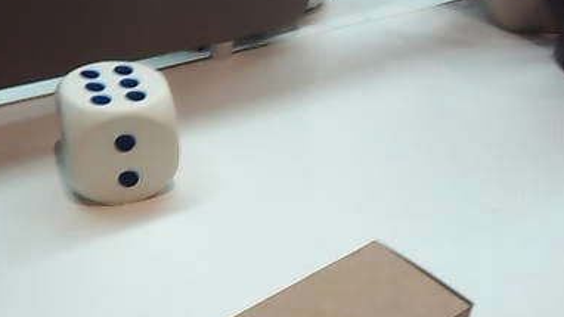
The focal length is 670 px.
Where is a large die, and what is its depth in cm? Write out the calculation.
Location: (115, 103)
Opposite edges: (110, 62), (126, 201)
Span in the image = sqrt((126 - 110)^2 + (201 - 62)^2) = 140 px
True span ≈ 10.7 cm
Distance = focal length * true span / span in the image = 670 * 10.7 / 140 = 51.2 cm
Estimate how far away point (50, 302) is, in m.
0.433
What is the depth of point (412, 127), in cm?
60.2
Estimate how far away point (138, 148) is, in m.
0.483
